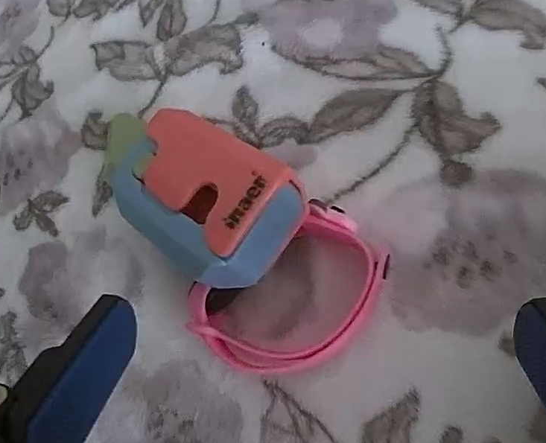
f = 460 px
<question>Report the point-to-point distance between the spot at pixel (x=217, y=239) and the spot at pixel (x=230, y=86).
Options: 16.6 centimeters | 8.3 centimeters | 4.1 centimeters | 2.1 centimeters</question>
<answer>8.3 centimeters</answer>
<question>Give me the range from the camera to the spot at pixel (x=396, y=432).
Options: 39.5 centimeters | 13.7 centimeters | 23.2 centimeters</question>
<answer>13.7 centimeters</answer>
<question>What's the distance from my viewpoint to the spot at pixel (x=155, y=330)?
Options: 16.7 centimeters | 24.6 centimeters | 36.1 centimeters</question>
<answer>16.7 centimeters</answer>
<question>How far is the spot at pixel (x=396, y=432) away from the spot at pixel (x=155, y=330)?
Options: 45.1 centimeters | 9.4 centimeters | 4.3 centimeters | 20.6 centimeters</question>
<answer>9.4 centimeters</answer>
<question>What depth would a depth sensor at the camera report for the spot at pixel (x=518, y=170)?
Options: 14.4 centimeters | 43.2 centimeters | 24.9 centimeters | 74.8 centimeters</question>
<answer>14.4 centimeters</answer>
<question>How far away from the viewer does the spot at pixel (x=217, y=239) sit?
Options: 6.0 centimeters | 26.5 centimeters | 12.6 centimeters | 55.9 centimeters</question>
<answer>12.6 centimeters</answer>
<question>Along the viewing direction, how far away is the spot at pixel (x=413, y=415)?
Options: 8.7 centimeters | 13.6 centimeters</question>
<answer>13.6 centimeters</answer>
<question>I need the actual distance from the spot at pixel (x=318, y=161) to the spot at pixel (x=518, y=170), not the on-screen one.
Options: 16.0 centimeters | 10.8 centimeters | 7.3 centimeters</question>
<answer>7.3 centimeters</answer>
